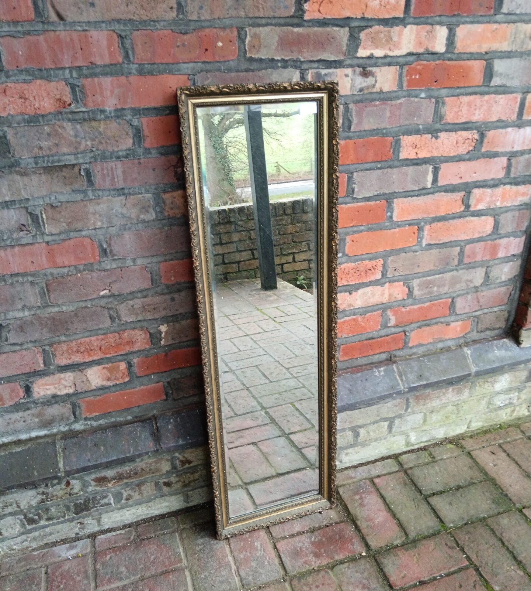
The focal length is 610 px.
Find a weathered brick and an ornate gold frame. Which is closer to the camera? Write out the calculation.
Weathered brick: at (69, 137), depth ≈ 112.6 cm
Ornate gold frame: at (326, 283), depth ≈ 130.4 cm
Comparison: 112.6 < 130.4
Answer: weathered brick
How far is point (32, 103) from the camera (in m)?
1.094
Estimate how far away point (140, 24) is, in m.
1.087
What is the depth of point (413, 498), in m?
1.478
